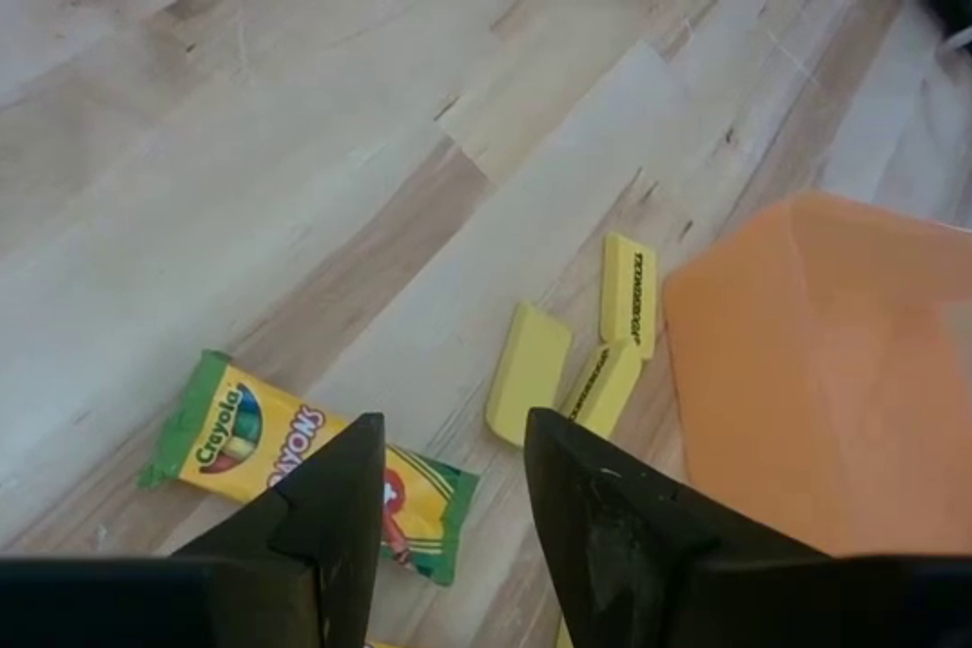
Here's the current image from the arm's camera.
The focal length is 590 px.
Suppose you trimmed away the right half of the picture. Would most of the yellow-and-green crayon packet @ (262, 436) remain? Yes
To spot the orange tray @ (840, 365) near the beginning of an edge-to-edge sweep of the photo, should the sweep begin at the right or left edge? Right
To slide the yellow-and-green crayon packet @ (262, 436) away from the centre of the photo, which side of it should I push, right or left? Right
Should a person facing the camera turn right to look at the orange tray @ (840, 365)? No
